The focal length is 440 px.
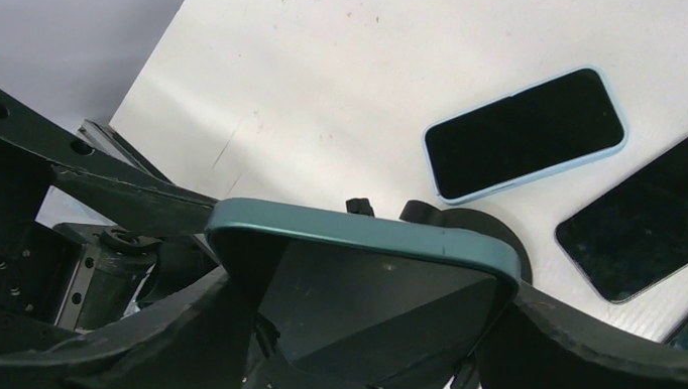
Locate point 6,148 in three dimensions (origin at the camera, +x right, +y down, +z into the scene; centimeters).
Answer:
(-14.4, -1.9, 19.5)

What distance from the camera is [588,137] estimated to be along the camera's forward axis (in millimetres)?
324

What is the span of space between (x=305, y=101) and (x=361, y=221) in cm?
39.6

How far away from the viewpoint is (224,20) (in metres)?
0.56

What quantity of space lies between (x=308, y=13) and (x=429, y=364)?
451mm

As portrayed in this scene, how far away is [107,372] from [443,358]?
98 mm

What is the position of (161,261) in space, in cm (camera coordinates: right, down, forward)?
(-18.1, 6.7, 44.2)

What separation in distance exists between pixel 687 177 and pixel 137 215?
0.35 m

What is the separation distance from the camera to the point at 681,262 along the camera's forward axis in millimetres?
282

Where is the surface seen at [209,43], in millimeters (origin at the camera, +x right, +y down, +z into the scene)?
(-169, -190, 564)

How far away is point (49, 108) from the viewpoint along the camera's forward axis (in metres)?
0.64

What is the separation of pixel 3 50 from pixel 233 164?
1.122 ft

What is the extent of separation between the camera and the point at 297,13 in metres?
0.51

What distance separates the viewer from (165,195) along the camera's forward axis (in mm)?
218

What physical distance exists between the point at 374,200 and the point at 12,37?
510 millimetres

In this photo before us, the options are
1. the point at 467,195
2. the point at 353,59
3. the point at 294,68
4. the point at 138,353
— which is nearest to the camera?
the point at 138,353

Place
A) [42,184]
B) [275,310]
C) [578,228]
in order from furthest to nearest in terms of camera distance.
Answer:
[578,228] → [42,184] → [275,310]

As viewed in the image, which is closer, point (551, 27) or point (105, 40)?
point (551, 27)

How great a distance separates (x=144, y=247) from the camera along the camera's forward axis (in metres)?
0.40

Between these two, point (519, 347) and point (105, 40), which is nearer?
point (519, 347)

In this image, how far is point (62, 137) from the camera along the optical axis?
8.22 inches

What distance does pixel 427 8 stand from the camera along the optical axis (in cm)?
42.9

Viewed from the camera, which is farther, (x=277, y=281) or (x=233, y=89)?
(x=233, y=89)
